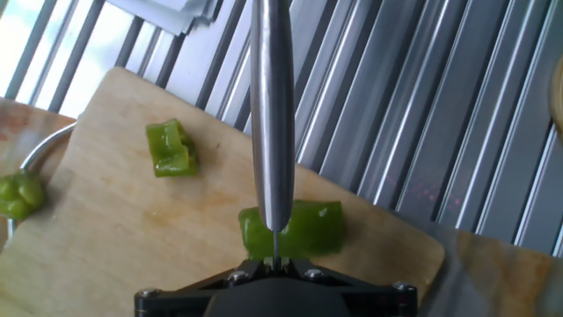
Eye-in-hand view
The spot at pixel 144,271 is 0.6 inches above the work surface.
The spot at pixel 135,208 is 0.7 inches above the work surface.
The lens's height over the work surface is 14.3 inches.
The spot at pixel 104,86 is 0.7 inches above the work surface.
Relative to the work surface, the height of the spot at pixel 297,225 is 1.8 inches.
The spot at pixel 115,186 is 0.7 inches above the work surface.
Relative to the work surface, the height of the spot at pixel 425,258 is 0.6 inches.
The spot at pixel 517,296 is 0.0 inches above the work surface.
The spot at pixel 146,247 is 0.7 inches above the work surface.
